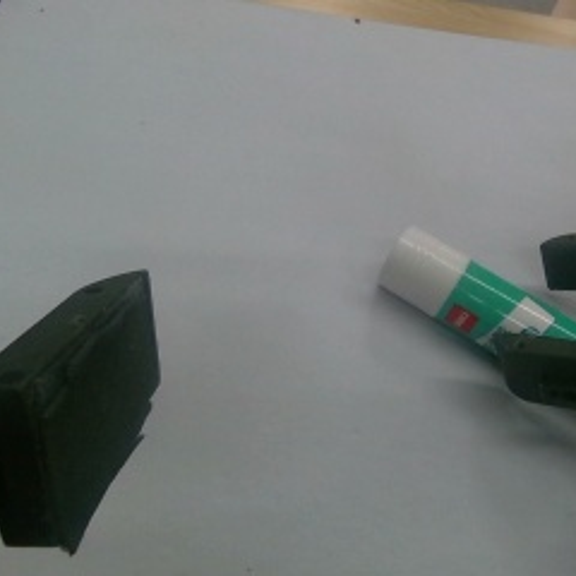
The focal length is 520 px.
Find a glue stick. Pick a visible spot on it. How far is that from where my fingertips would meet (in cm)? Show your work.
Where the fingertips would meet: at (370, 322), depth ≈ 11.4 cm
Glue stick: at (430, 274), depth ≈ 18.6 cm
Ahead = object depth - fingertip depth = 18.6 - 11.4 = 7.2 cm
Right of the fingertips ≈ 2.8 cm
Down from the fingertips ≈ -1.2 cm
Distance = √(ahead² + right² + down²) = √(7.2² + 2.8² + (-1.2)²) = 7.8 cm
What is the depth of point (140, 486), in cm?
14.6
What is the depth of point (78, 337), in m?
0.074
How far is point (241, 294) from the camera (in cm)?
19.2
